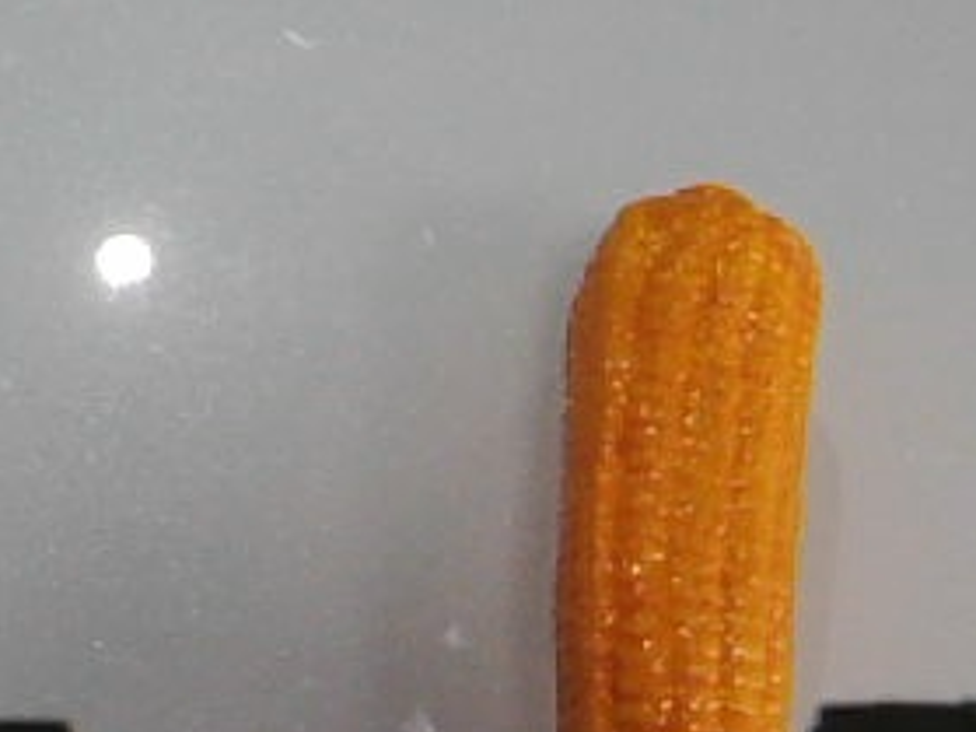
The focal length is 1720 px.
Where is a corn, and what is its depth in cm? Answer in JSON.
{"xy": [690, 558], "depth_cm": 28.8}
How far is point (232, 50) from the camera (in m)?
0.386
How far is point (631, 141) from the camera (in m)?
0.376
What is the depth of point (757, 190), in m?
0.370
